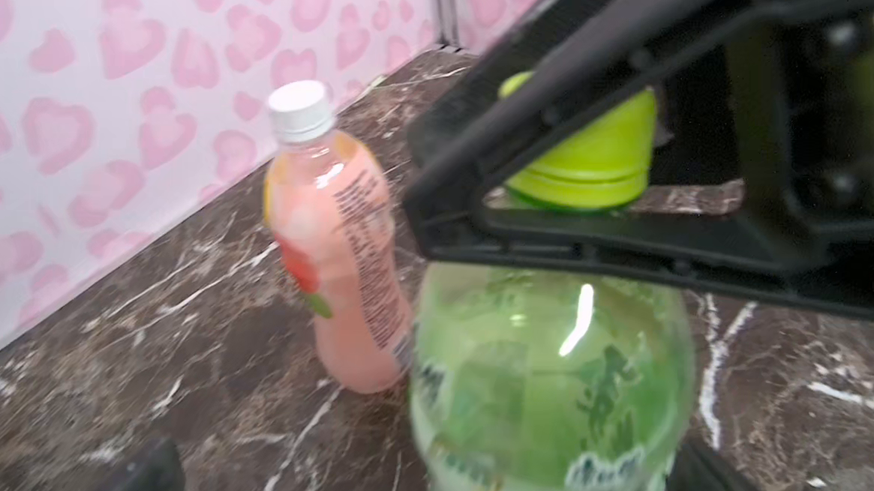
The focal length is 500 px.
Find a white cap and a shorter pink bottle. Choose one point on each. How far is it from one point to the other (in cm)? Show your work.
White cap: at (301, 109), depth ≈ 24.3 cm
Shorter pink bottle: at (341, 266), depth ≈ 27.5 cm
Offset across the image ≈ 7.7 cm
Depth offset = 27.5 - 24.3 = 3.2 cm
Straight-line distance = sqrt(offset across the image^2 + depth offset^2) = sqrt(7.7^2 + 3.2^2) = 8.3 cm
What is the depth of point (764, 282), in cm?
9.0
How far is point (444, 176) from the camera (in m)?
0.09
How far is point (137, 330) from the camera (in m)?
0.43
